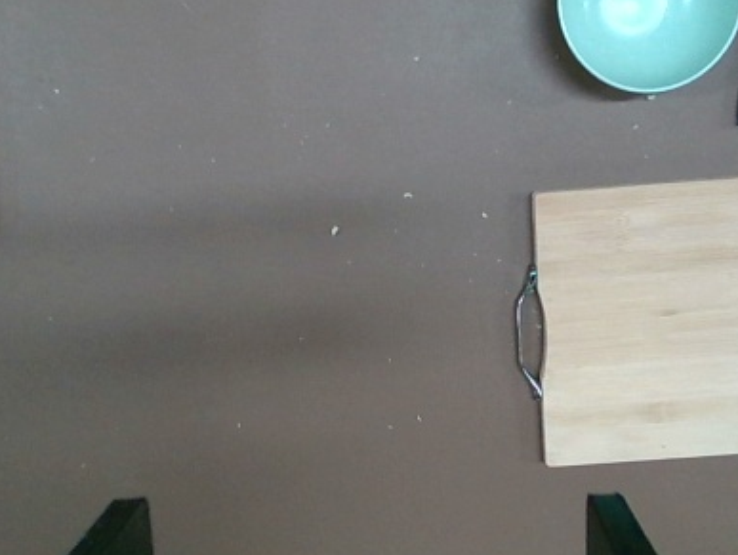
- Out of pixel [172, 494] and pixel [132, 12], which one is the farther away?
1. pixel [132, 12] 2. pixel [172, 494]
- 2
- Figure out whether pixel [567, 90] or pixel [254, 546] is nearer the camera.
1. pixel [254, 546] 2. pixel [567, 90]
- 2
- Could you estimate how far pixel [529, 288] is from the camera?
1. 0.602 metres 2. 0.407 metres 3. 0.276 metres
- 1
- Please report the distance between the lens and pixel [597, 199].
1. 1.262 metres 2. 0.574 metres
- 2
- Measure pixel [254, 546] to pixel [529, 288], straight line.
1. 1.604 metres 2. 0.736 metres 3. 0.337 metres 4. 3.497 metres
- 3
